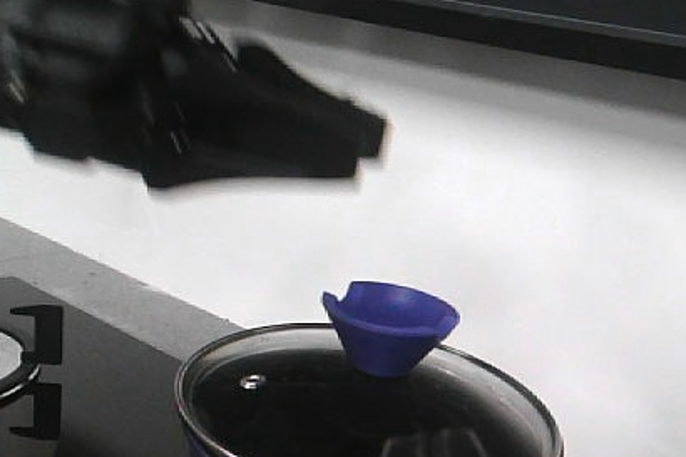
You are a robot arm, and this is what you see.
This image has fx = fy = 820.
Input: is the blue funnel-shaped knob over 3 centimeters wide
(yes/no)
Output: Yes.
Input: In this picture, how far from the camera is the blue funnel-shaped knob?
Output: 34.1 centimeters.
